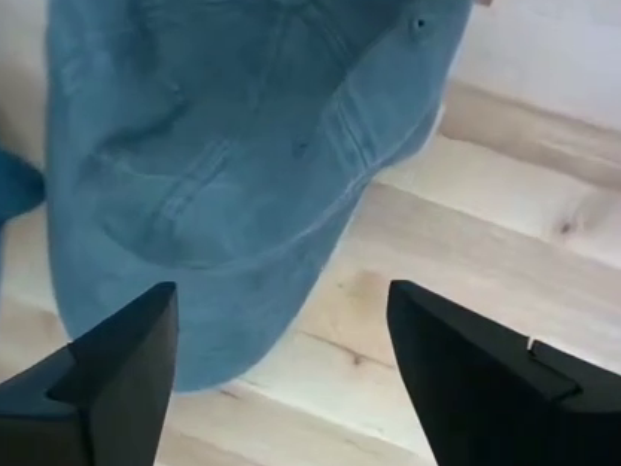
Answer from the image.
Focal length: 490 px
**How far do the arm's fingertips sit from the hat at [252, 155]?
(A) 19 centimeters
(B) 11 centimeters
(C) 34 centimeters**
(B)

